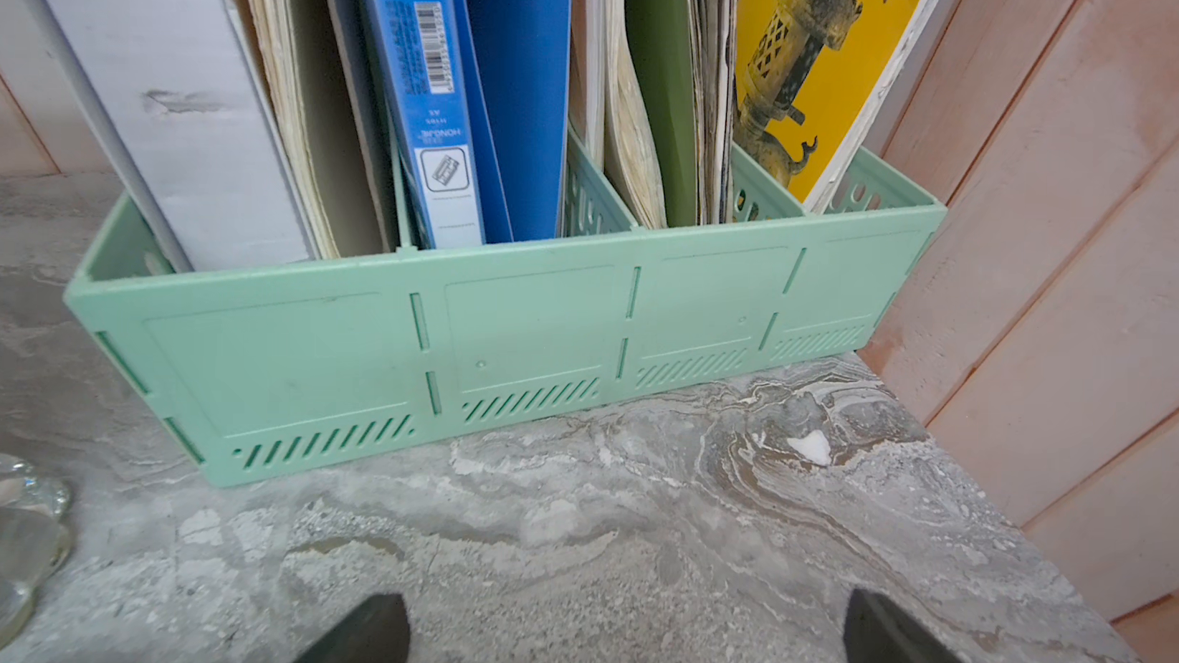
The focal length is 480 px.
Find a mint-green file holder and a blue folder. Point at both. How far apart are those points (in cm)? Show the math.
Mint-green file holder: pixel (490, 336), depth ≈ 18.2 cm
Blue folder: pixel (446, 69), depth ≈ 13.7 cm
Difference in the image plane ≈ 7.0 cm
Depth difference = 18.2 - 13.7 = 4.5 cm
Distance = √(difference in the image plane² + depth difference²) = √(7.0² + 4.5²) = 8.3 cm
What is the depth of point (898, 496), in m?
0.238
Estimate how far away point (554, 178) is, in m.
0.192
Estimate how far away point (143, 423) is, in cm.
20.6
